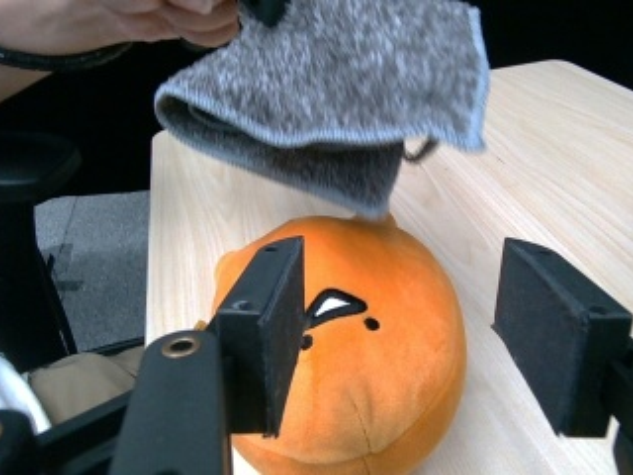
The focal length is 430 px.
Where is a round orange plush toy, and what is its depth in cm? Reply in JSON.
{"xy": [378, 377], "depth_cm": 15.7}
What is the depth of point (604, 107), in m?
0.526
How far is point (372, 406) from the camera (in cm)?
15.4
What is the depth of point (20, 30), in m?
0.296
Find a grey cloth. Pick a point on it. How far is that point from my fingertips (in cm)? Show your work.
Where the fingertips would meet: pixel (393, 270), depth ≈ 11.2 cm
Grey cloth: pixel (303, 103), depth ≈ 17.8 cm
Ahead = object depth - fingertip depth = 17.8 - 11.2 = 6.6 cm
Right of the fingertips ≈ -3.2 cm
Down from the fingertips ≈ -6.4 cm
Total distance = sqrt(ahead^2 + right^2 + down^2) = sqrt(6.6^2 + (-3.2)^2 + (-6.4)^2) = 9.7 cm
